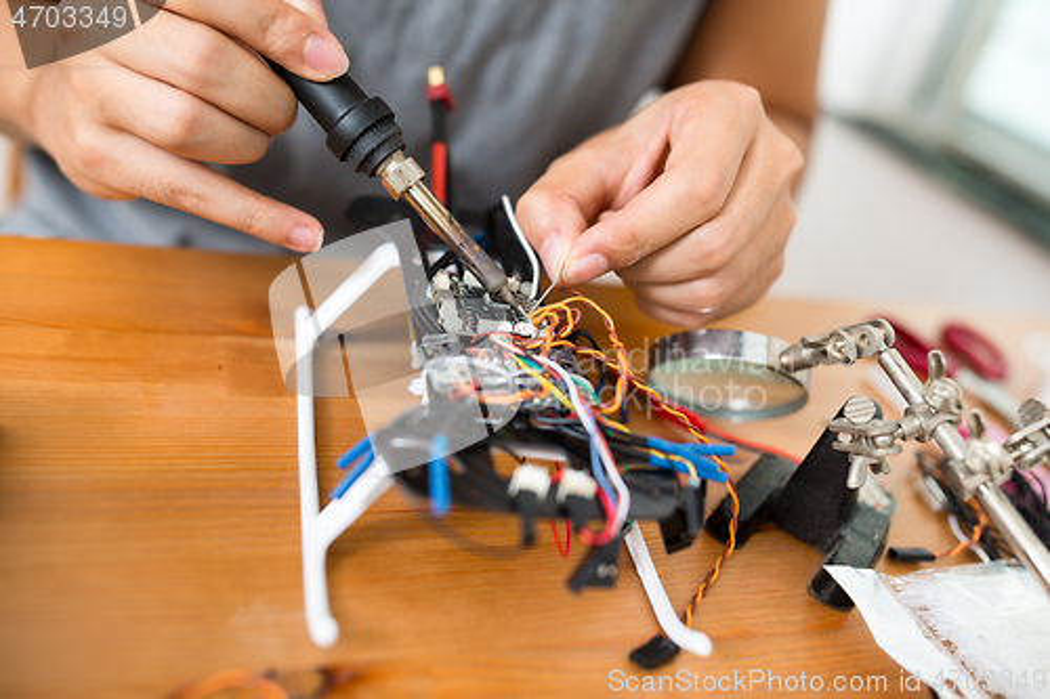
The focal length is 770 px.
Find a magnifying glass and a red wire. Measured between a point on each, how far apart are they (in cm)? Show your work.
Magnifying glass: at (727, 374), depth ≈ 30.4 cm
Red wire: at (723, 433), depth ≈ 29.9 cm
Difference across the image ≈ 2.3 cm
Depth difference = 30.4 − 29.9 = 0.5 cm
Distance = √(difference across the image² + depth difference²) = √(2.3² + 0.5²) = 2.4 cm
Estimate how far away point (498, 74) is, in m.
0.380
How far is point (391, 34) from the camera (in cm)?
35.0
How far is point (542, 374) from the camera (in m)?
0.215
